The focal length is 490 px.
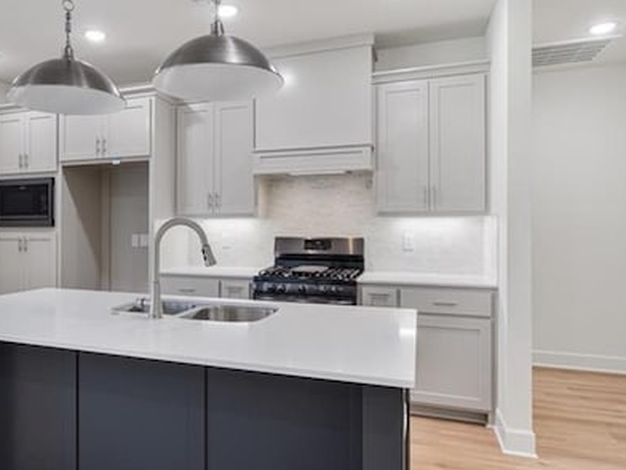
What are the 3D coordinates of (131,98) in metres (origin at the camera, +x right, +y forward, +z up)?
(-1.55, 4.03, 1.17)

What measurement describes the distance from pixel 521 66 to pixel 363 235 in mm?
1714

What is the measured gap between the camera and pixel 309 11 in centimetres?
340

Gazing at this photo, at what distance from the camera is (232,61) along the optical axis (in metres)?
1.72

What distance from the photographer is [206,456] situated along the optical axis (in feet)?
5.84

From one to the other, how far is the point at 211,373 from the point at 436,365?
6.95ft

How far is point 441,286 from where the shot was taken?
11.3 feet

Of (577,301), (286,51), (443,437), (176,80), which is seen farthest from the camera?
(577,301)

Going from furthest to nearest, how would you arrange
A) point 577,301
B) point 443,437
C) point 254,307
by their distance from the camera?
point 577,301, point 443,437, point 254,307

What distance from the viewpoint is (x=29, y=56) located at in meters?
3.93

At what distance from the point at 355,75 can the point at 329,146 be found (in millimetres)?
558

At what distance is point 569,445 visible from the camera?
3242 millimetres

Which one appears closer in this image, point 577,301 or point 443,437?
point 443,437

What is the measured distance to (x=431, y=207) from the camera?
3.84 m

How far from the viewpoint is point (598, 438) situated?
337 cm

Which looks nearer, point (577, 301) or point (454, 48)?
point (454, 48)

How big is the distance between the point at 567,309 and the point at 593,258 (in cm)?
50

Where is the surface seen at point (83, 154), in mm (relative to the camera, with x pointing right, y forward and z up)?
(-2040, 4130, 720)

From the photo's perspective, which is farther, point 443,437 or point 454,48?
point 454,48

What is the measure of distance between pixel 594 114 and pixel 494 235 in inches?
77.6

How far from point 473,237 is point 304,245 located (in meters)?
1.32

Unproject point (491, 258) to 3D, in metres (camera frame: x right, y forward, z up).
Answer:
(1.26, 3.85, -0.17)

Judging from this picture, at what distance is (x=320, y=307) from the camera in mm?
2403
